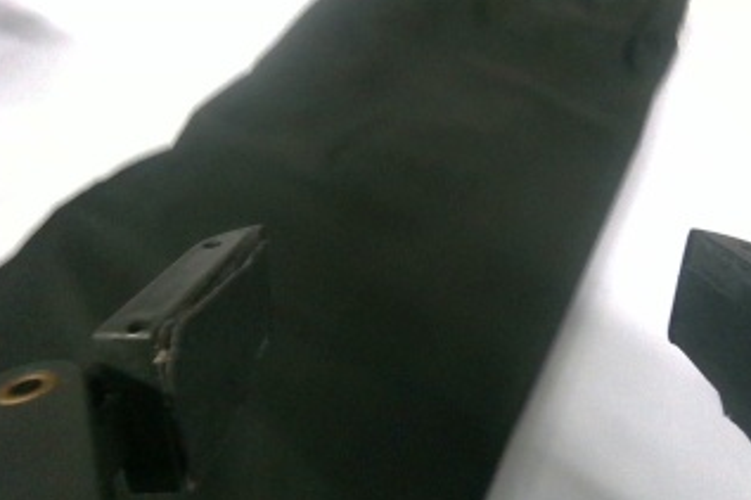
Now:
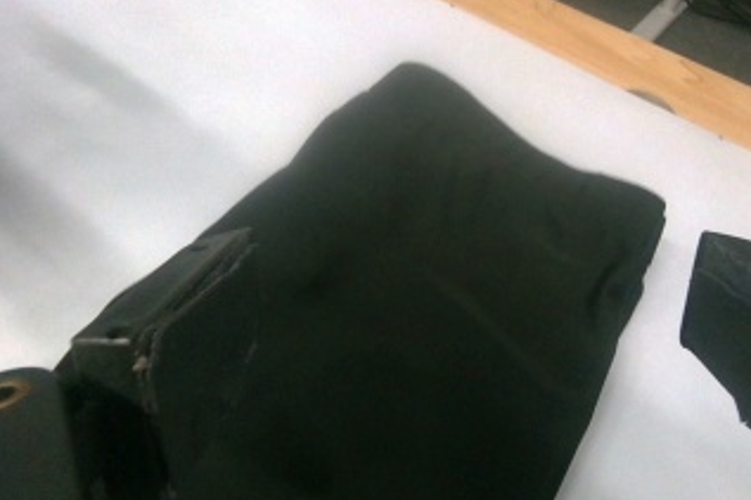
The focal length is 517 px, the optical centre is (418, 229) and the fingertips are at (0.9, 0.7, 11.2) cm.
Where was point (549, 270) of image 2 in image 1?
[585, 33]
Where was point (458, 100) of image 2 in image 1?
out of view
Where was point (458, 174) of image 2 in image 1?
out of view
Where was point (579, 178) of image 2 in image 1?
out of view
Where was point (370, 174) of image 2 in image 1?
out of view
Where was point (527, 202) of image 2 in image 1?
out of view
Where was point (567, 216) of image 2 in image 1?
out of view
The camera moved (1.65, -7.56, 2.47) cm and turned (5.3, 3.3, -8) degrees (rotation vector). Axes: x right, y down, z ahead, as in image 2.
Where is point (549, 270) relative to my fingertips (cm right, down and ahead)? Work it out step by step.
Same point in image 1: (585, 33)
Lens distortion: small
Without the rotation = (585, 33) rotated by (-5.3, -3.3, 8) degrees = (570, 110)
Shift in y = 110 - 270 = -160 px
Pixels from centre = 110 - 229 = -119 px
Depth = (focal length × move down - pixels from centre × move ahead) / shift = (517 × (-7.56) - (-119) × 2.47) / (-160) = (-3908.52 - (-293.93)) / (-160) = -3614.59 / (-160) = 22.6 cm
Right of the camera = (x - centre x) × depth / focal length = (549 - 418) × 22.6 / 517 = 5.7 cm
Down from the camera = (y - centre y) × depth / focal length = (270 - 229) × 22.6 / 517 = 1.8 cm
Offset = (right, down, depth) - fingertips = (5.7, 1.8, 22.6) - (0.9, 0.7, 11.2) = (4.8, 1.1, 11.4) cm
Between the fingers? no
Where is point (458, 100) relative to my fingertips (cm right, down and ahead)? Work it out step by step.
Same point in image 1: out of view, so can't triangulate
Estimated depth ≈ 26.1 cm
Right of the camera = (x - centre x) × depth / focal length = (458 - 418) × 26.1 / 517 = 2.0 cm
Down from the camera = (y - centre y) × depth / focal length = (100 - 229) × 26.1 / 517 = -6.5 cm
Offset = (right, down, depth) - fingertips = (2.0, -6.5, 26.1) - (0.9, 0.7, 11.2) = (1.1, -7.2, 14.9) cm
Between the fingers? no
